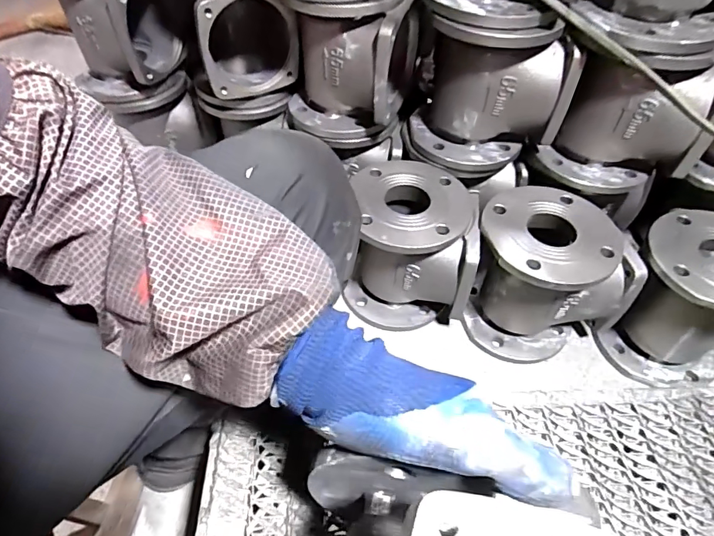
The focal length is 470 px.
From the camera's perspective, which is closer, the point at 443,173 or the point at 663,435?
the point at 663,435

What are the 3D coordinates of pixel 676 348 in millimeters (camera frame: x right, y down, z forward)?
(443, 112, 648)

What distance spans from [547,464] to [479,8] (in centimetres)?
50.5

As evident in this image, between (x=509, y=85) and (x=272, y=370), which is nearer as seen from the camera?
(x=272, y=370)

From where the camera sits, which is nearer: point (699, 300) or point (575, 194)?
point (699, 300)

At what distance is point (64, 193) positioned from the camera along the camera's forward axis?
0.222m

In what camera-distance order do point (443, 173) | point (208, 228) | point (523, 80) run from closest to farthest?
1. point (208, 228)
2. point (523, 80)
3. point (443, 173)

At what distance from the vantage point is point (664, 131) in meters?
0.584

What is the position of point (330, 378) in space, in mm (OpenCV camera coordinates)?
(-13, 54, 229)

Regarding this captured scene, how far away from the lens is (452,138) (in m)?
0.692

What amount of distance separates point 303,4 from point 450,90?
0.222 meters

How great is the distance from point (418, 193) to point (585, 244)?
0.236 meters

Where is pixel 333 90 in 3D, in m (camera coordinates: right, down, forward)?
(-0.035, -0.264, 0.697)

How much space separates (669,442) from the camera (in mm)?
429

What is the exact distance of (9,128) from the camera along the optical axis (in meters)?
0.210

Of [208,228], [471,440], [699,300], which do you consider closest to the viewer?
[471,440]

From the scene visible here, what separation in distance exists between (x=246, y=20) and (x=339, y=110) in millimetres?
305

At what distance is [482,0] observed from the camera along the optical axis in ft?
1.857

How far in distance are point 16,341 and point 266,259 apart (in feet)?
0.499

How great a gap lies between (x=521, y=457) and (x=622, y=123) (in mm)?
538

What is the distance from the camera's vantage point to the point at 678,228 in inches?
24.73

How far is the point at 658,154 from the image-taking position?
61.5 cm

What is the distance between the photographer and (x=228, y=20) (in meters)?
0.837
